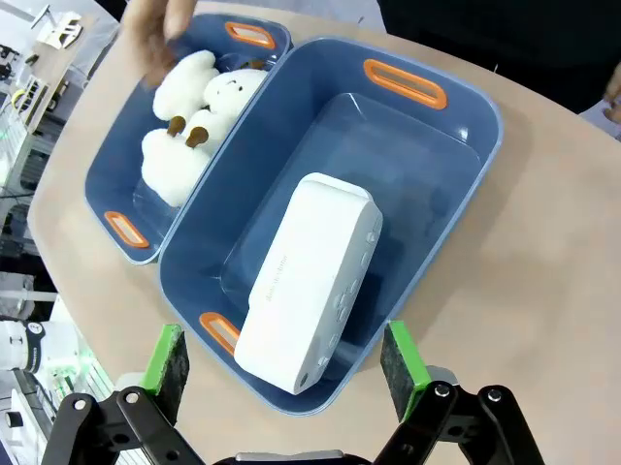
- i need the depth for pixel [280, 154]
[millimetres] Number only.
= 359
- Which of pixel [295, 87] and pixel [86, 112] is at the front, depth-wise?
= pixel [295, 87]
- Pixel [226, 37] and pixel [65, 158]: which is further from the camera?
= pixel [65, 158]
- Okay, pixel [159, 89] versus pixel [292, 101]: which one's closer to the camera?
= pixel [292, 101]
